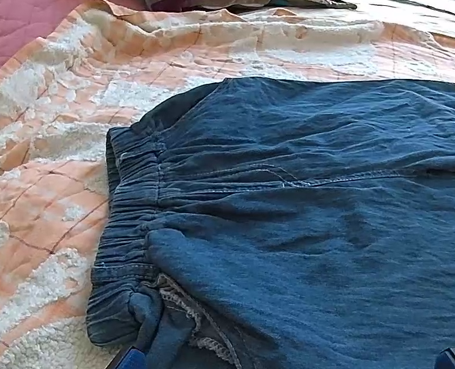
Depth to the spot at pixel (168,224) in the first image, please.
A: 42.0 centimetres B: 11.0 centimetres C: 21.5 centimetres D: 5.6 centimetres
C
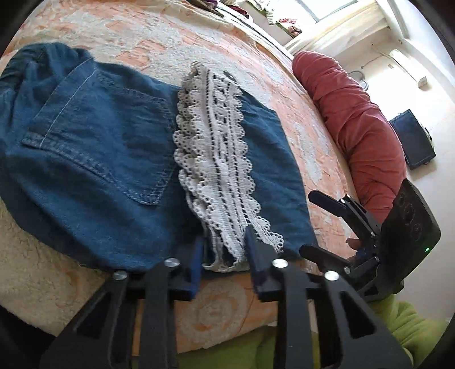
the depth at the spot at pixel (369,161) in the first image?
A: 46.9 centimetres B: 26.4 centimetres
B
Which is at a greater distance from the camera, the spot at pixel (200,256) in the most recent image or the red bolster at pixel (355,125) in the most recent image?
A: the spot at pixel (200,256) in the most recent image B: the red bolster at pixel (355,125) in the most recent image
B
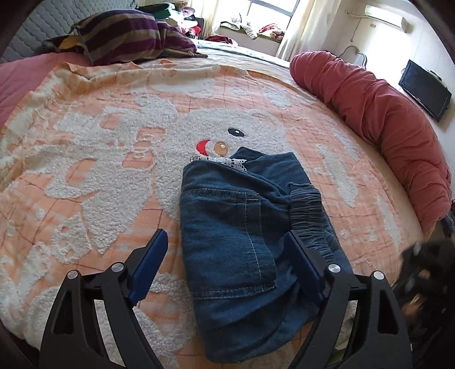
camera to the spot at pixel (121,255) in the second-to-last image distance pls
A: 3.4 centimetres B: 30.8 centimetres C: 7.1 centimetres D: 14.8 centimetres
C
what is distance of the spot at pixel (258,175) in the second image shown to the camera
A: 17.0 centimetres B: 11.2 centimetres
A
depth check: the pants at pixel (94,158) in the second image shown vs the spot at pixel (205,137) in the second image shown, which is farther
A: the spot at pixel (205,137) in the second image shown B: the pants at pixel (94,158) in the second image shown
A
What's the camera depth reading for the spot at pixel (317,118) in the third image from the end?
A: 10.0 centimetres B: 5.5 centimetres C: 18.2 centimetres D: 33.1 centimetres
D
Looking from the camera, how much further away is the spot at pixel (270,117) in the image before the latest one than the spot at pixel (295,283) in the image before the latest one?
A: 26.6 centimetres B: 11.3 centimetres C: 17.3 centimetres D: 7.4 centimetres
C
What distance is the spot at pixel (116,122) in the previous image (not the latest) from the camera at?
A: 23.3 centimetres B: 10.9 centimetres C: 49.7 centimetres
B
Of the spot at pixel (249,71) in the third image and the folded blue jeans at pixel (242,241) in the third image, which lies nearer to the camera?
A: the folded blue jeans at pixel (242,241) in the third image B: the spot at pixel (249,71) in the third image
A
